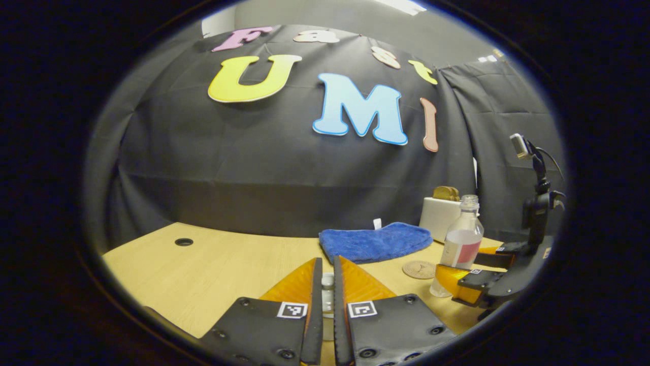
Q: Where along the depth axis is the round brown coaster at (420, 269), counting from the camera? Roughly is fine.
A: 29 centimetres.
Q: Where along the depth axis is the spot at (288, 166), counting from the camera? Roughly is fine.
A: 49 centimetres.
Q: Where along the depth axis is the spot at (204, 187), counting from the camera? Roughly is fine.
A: 43 centimetres.
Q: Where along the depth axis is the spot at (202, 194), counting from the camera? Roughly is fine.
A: 43 centimetres.
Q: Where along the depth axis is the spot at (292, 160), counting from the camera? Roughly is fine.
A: 49 centimetres.
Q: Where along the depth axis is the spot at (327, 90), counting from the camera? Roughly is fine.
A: 51 centimetres.
